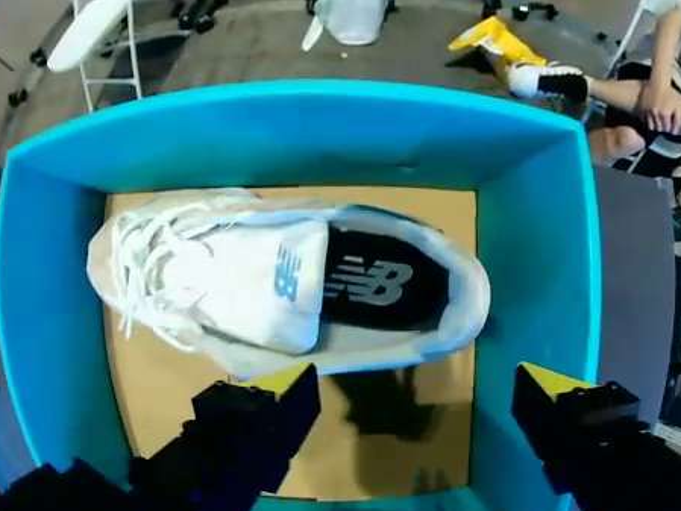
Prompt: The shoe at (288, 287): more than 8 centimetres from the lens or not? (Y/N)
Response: Y

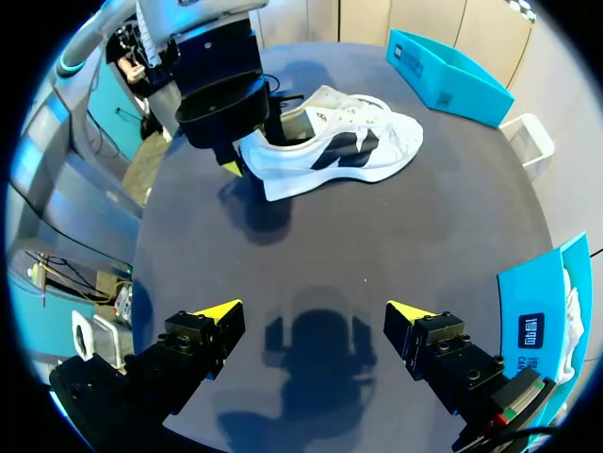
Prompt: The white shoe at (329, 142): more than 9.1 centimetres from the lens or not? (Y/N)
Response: Y

